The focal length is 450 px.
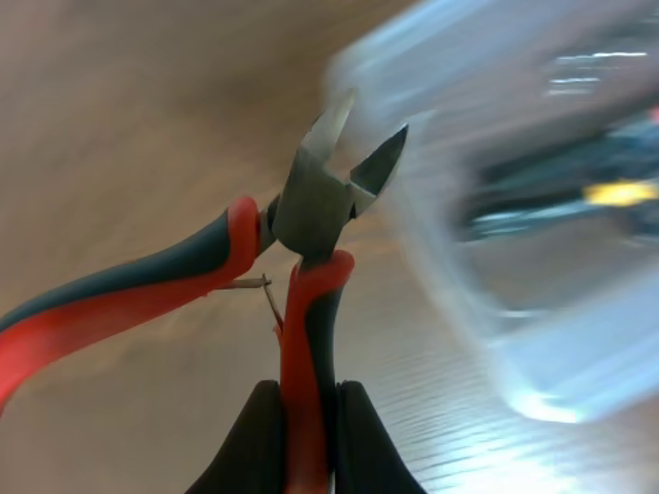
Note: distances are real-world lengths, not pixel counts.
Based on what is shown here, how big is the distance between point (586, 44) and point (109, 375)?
38.7 centimetres

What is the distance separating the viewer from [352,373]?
11.53 inches

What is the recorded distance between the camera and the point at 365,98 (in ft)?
0.969

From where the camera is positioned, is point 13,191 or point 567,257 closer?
point 567,257

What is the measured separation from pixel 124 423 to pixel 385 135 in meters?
0.270

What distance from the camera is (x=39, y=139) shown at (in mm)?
323

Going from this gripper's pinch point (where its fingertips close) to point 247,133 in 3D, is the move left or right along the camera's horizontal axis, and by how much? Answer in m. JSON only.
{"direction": "left", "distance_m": 0.052}

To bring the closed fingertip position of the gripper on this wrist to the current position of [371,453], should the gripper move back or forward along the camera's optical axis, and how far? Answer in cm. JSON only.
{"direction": "back", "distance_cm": 3.1}

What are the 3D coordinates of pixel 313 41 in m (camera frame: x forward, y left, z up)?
(0.300, 0.011, 0.139)

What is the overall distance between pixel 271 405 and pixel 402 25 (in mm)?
282

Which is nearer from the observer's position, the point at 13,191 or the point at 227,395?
the point at 227,395

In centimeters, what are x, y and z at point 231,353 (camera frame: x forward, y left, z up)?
(30.3, 6.7, -7.3)

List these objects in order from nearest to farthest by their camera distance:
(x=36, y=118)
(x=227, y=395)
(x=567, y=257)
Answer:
(x=567, y=257) < (x=227, y=395) < (x=36, y=118)

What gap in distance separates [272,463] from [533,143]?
10.76 inches

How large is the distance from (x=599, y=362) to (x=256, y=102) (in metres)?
0.276

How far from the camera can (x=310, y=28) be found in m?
0.301

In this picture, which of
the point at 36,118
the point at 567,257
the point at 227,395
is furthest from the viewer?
the point at 36,118

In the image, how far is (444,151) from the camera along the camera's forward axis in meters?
0.289

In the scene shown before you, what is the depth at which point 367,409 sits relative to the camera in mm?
79

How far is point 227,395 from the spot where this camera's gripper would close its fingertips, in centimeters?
22.8

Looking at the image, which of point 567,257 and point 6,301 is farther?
point 6,301

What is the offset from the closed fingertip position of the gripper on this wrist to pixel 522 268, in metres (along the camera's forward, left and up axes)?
(0.187, -0.125, 0.021)

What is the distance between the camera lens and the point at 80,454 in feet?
1.029

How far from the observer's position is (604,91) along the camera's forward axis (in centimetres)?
27.9

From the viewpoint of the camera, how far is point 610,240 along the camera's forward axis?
10.89 inches

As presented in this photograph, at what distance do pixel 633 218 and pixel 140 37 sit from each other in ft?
1.147

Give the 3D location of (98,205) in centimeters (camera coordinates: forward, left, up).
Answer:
(31.6, 16.8, 3.0)
